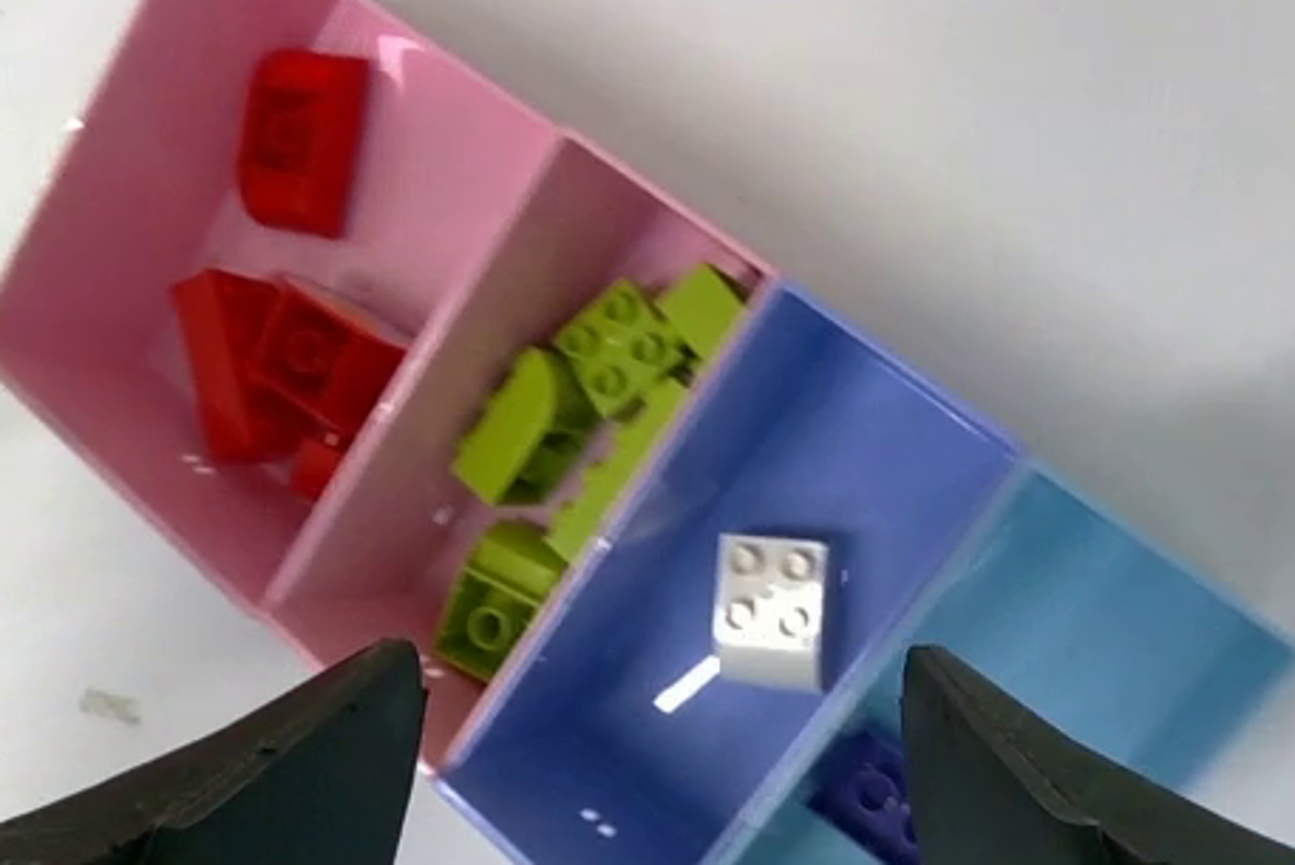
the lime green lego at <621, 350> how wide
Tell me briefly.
Approximately 1.3 inches.
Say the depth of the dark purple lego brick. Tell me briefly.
Estimated at 13.0 inches.
